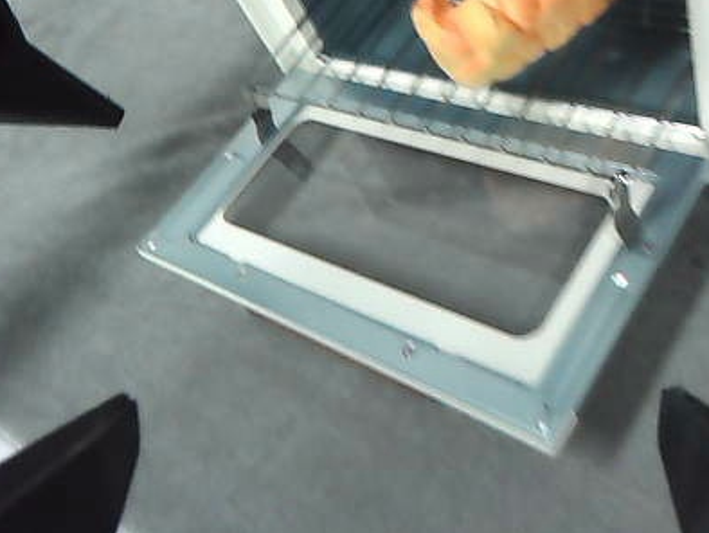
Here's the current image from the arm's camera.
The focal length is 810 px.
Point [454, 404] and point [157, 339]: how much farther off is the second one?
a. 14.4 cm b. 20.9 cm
a. 14.4 cm
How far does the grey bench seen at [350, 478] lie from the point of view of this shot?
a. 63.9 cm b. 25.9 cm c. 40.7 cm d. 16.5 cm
c. 40.7 cm
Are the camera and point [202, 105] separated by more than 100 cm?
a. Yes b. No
b. No
